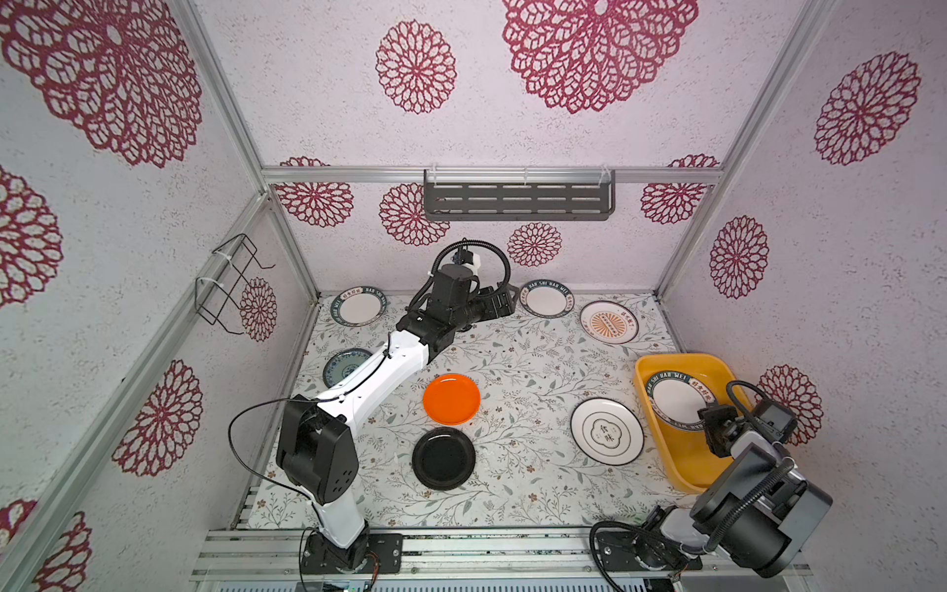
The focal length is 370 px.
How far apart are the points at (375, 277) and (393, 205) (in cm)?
27.9
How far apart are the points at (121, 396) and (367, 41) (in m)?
0.79
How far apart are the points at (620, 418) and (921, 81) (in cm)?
78.2
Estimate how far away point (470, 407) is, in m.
0.97
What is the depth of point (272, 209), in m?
1.00
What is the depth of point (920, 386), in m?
0.56
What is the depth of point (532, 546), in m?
0.77
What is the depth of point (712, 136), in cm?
90.5
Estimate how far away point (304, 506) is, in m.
0.82
